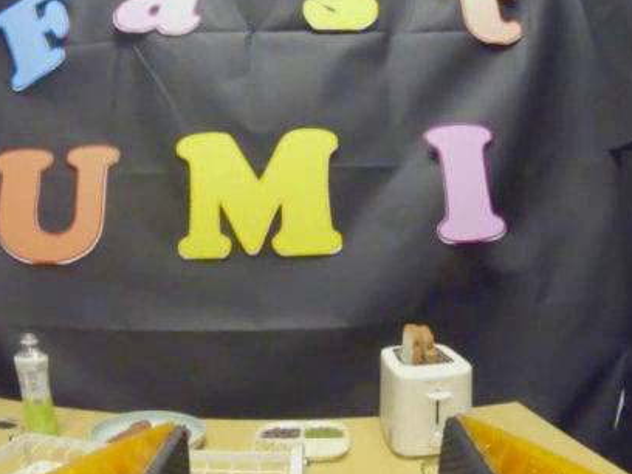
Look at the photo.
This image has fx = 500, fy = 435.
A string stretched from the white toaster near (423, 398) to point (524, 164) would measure 0.706 m.
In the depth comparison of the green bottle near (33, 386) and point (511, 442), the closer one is point (511, 442).
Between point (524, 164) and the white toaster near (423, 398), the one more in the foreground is the white toaster near (423, 398).
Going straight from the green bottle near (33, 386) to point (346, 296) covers 0.656 m.
